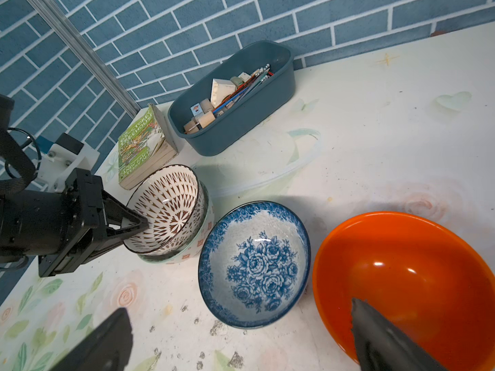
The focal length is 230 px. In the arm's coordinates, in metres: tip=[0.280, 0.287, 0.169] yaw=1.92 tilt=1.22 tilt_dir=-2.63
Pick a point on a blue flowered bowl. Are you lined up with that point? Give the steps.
Blue flowered bowl: at (254, 260)
Going straight down, the gripper lands at: (313, 361)
Gap right in the image: about -0.046 m
Gap up in the image: about 0.091 m
Image right, in the arm's axes = (cos(yaw), sin(yaw)) = (cos(1.92), sin(1.92)) = (-0.342, 0.940)
Image up, in the arm's axes = (-sin(yaw), cos(yaw)) = (-0.940, -0.342)
Move = gap right * image right + gap up * image up = -0.046 * (-0.342, 0.940) + 0.091 * (-0.940, -0.342) = (-0.070, -0.074) m
New position = tip + move = (0.280, 0.287) + (-0.070, -0.074) = (0.210, 0.213) m
Length of the move = sqrt((-0.070)^2 + (-0.074)^2) = 0.102 m
Lined up (within 0.02 m)? 0.102 >= 0.02, so no
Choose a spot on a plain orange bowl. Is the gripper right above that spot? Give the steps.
Plain orange bowl: at (391, 259)
Going straight down, the gripper lands at: (313, 361)
Gap right in the image: about 0.086 m
Gap up in the image: about 0.064 m
Image right, in the arm's axes = (cos(yaw), sin(yaw)) = (cos(1.92), sin(1.92)) = (-0.342, 0.940)
Image up, in the arm's axes = (-sin(yaw), cos(yaw)) = (-0.940, -0.342)
Move = gap right * image right + gap up * image up = 0.086 * (-0.342, 0.940) + 0.064 * (-0.940, -0.342) = (-0.090, 0.059) m
New position = tip + move = (0.280, 0.287) + (-0.090, 0.059) = (0.190, 0.346) m
Length of the move = sqrt((-0.090)^2 + 0.059^2) = 0.108 m
Lined up (within 0.02 m)? 0.108 >= 0.02, so no
